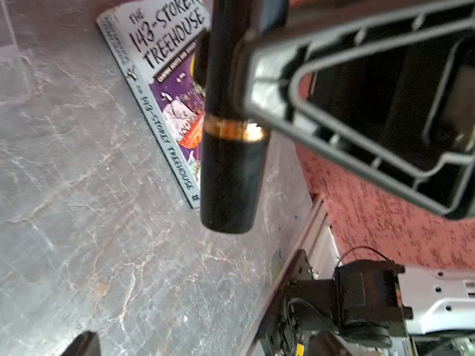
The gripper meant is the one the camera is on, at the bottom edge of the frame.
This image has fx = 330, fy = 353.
To aim at the Treehouse paperback @ <165, 71>, where should the TCP go, across and up or down? (Unit: mm) Roughly is fine. Answer in JSON. Use signs: + is left and up.
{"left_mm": 37, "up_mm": 14}

Estimate the camera's range to the Treehouse paperback @ <165, 71>. (Unit: mm) Roughly is fine. Answer in JSON.
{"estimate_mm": 323}

